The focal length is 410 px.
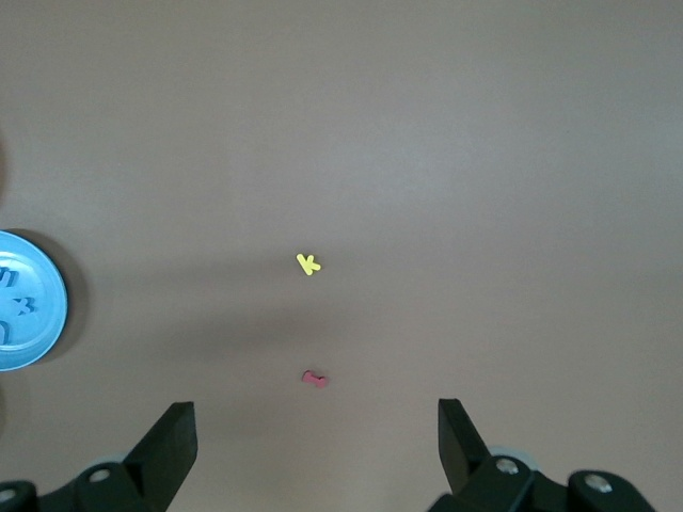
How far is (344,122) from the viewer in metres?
0.56

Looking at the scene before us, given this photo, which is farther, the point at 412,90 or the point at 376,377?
the point at 376,377

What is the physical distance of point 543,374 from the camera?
0.61 meters

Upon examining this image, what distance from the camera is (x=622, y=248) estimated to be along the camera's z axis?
58.9 centimetres

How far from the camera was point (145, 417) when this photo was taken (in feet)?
2.01

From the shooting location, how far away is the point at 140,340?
596mm

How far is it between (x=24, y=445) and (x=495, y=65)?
2.870ft

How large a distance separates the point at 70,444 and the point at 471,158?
0.72 metres

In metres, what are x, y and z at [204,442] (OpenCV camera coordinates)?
(-0.210, 0.278, 0.618)

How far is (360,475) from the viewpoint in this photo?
0.63 m

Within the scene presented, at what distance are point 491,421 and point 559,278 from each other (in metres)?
0.24

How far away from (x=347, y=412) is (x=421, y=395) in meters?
0.11

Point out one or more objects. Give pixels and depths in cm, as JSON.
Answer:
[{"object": "blue plate", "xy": [47, 341], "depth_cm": 57.6}]

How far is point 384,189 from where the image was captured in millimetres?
573

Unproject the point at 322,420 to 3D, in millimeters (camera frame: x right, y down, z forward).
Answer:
(-31, 244, 616)

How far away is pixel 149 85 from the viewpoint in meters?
0.55

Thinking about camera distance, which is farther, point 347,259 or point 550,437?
point 550,437
